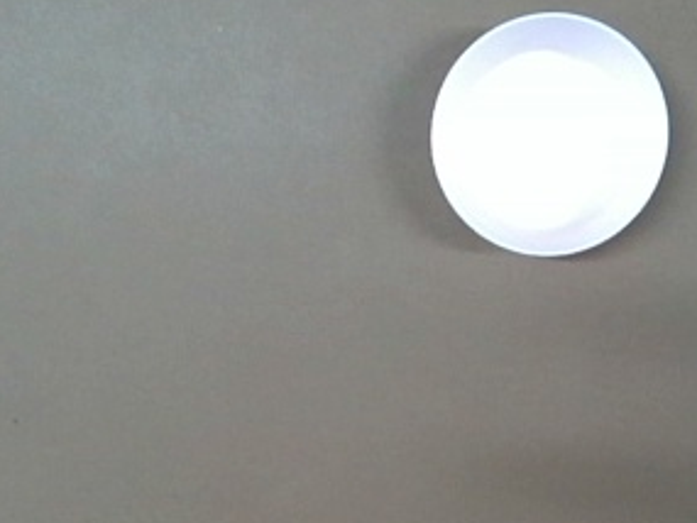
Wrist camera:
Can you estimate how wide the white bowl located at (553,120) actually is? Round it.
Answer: 5 in
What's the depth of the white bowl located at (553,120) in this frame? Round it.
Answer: 20 in
